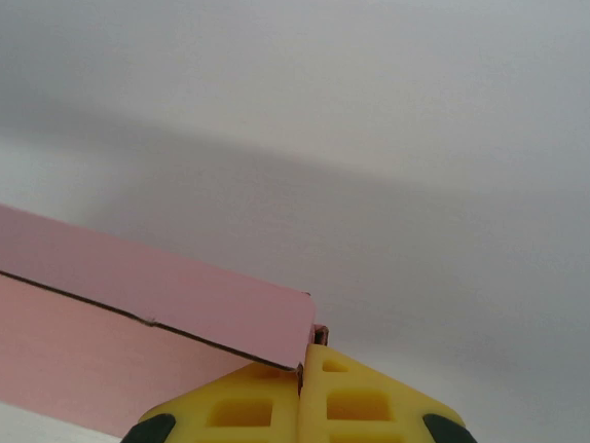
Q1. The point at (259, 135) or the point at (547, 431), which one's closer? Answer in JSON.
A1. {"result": "point at (547, 431)"}

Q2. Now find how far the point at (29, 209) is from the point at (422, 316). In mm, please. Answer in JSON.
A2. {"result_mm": 227}

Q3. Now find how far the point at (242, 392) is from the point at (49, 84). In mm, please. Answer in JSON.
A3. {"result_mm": 261}

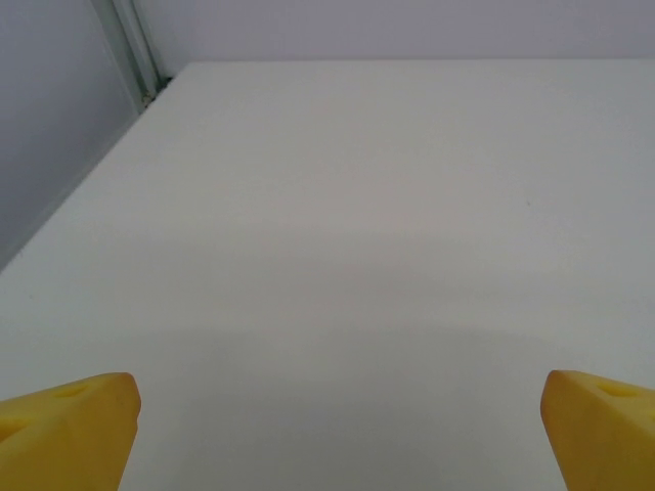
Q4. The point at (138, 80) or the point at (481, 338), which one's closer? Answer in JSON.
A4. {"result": "point at (481, 338)"}

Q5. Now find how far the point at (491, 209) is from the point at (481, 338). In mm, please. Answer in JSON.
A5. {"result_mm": 97}

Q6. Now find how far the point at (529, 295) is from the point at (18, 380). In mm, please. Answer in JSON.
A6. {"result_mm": 250}

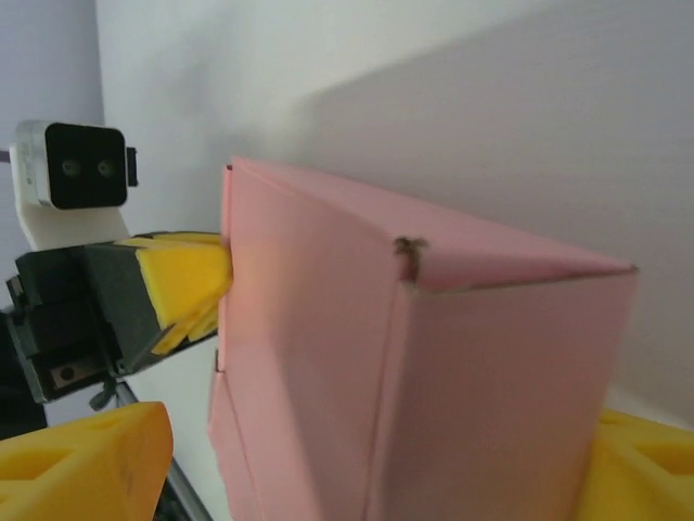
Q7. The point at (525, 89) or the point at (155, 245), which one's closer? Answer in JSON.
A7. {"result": "point at (525, 89)"}

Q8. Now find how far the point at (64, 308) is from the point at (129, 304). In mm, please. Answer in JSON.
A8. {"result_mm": 42}

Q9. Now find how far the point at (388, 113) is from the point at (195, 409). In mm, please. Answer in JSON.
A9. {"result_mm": 308}

